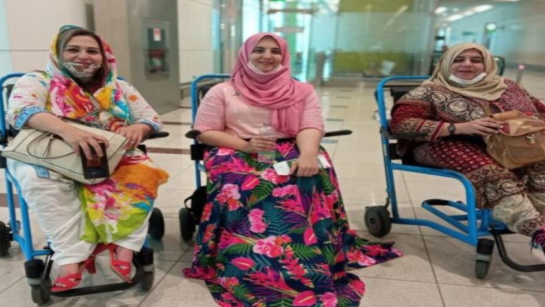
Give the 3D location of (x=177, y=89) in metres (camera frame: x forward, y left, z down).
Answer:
(7.12, 1.54, -1.03)

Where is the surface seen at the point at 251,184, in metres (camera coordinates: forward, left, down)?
(1.86, 0.09, 0.13)

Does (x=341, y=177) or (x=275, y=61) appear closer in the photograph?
(x=275, y=61)

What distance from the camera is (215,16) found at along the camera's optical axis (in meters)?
9.39

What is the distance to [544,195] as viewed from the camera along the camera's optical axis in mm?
2039

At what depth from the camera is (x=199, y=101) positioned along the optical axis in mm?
2452

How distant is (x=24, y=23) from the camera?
444 centimetres

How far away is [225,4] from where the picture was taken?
9709 mm

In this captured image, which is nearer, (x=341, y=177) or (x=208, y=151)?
(x=208, y=151)

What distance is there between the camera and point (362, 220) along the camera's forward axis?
107 inches

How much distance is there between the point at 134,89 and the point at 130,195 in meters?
0.62

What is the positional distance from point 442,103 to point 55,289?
6.24ft

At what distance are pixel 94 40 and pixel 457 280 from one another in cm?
192

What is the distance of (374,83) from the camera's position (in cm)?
1245

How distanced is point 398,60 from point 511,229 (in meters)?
11.5

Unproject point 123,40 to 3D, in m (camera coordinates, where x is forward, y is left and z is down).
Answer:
(5.56, 1.89, -1.44)

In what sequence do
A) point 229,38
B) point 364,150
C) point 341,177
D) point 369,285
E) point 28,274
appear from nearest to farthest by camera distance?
point 28,274 → point 369,285 → point 341,177 → point 364,150 → point 229,38

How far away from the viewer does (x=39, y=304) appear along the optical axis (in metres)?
1.68

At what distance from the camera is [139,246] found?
67.8 inches

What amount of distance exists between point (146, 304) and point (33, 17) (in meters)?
3.97

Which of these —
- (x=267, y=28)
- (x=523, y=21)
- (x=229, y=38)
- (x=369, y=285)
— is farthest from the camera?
(x=523, y=21)

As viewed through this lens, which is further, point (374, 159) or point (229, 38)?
point (229, 38)

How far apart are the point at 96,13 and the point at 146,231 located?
4446mm
